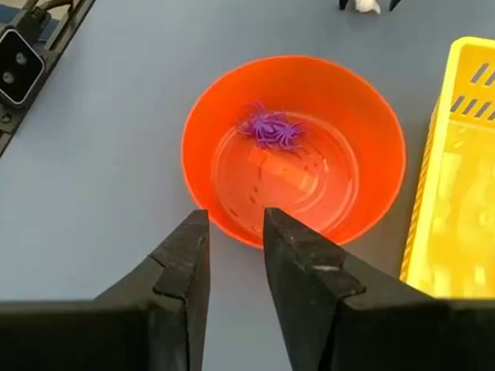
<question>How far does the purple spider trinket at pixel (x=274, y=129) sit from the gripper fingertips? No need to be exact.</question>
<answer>Straight-line range from the fingertips to the purple spider trinket at pixel (x=274, y=129): 15 cm.</answer>
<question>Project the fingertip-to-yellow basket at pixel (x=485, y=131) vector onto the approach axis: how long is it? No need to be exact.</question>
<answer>Looking down the gripper's axis, the fingertips are behind the yellow basket at pixel (x=485, y=131) by 12 cm.</answer>
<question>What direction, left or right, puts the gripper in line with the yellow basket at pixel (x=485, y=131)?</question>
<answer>To bring the tool in line with the yellow basket at pixel (x=485, y=131), nudge it right.</answer>
